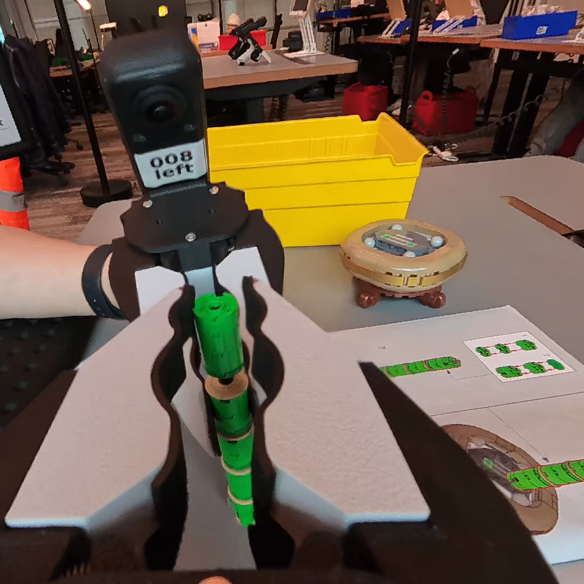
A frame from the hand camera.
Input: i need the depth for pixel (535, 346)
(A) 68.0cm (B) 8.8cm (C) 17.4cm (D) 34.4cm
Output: D
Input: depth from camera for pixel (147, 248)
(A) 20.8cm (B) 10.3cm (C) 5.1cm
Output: A
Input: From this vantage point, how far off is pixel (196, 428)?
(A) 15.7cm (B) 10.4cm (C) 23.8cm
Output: A
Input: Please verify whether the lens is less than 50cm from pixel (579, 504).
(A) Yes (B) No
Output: A
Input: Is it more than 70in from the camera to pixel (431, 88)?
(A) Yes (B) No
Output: A
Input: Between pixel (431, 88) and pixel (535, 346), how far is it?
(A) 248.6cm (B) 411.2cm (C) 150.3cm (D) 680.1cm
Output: B
